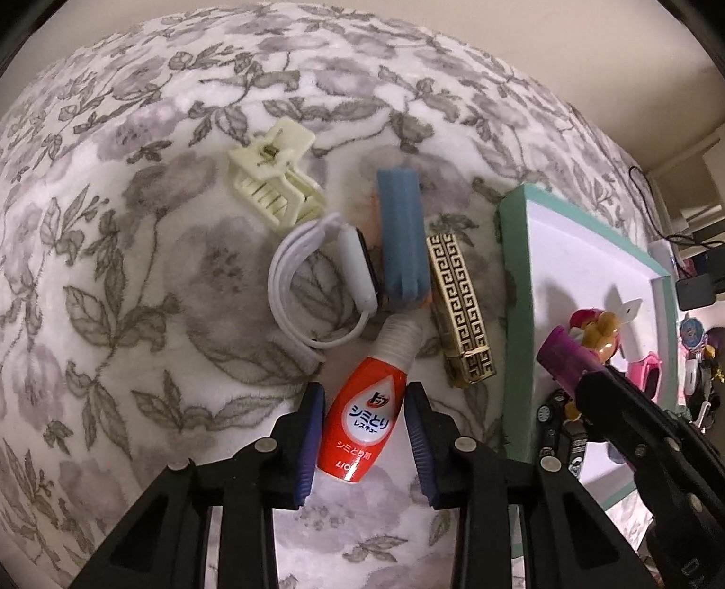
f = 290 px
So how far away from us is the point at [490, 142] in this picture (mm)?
Around 198 mm.
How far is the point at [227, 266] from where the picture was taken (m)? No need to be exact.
0.13 m, roughly.
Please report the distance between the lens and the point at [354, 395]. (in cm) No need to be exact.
The camera is 11 cm from the point at [354, 395].
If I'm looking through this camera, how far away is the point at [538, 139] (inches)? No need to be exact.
It's about 9 in away.
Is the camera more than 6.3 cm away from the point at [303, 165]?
Yes
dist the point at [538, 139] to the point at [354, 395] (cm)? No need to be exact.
Straight line: 29 cm.
